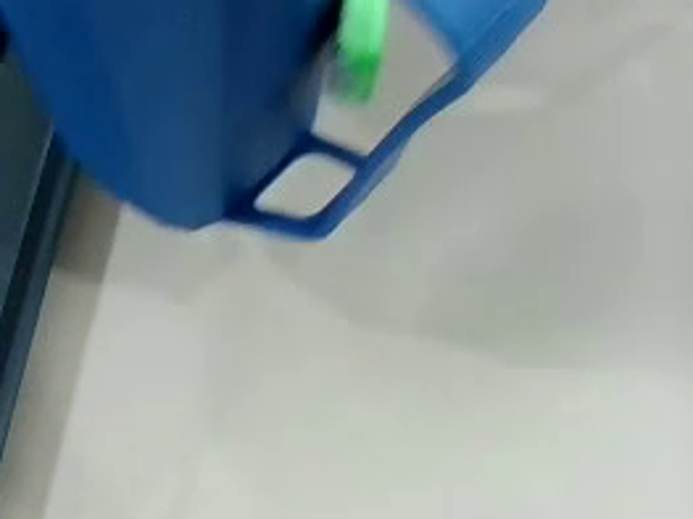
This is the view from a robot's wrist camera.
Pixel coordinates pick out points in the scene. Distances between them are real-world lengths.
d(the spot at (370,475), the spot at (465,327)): 52 mm
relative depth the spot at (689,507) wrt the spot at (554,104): -41 mm
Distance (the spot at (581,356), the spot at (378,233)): 71 mm
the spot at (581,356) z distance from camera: 281 mm
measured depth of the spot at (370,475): 264 mm
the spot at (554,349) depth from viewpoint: 281 mm
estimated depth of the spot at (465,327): 281 mm
